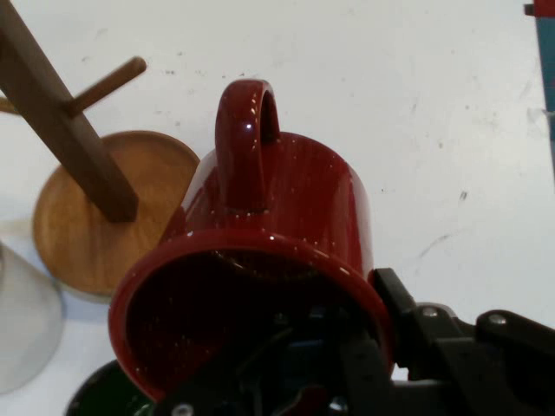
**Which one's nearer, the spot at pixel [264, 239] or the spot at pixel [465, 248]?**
The spot at pixel [264, 239].

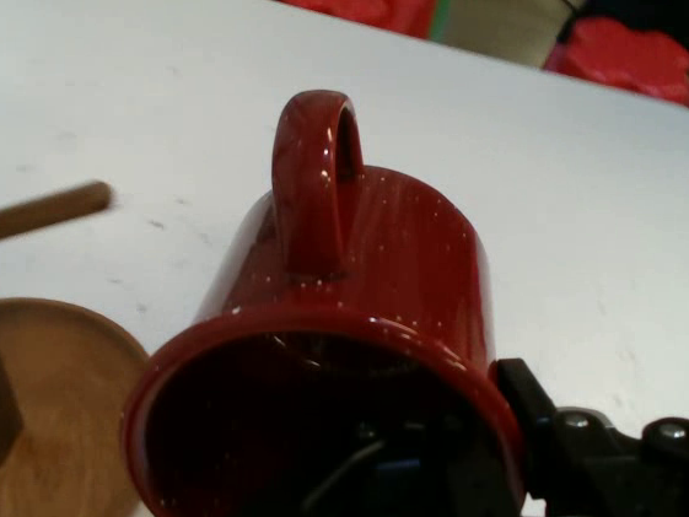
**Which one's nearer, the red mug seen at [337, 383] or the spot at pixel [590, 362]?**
The red mug seen at [337, 383].

